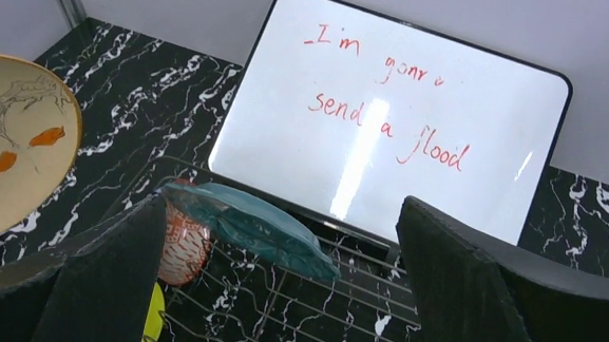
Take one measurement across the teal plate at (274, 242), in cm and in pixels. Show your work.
Real size ≈ 17.1 cm
Edge pixels: (166, 185), (331, 260)
Size in pixels = √((331 - 166)² + (260 - 185)²) = 181 px
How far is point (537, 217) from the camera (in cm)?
59.0
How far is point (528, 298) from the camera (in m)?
0.069
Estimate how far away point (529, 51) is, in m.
0.532
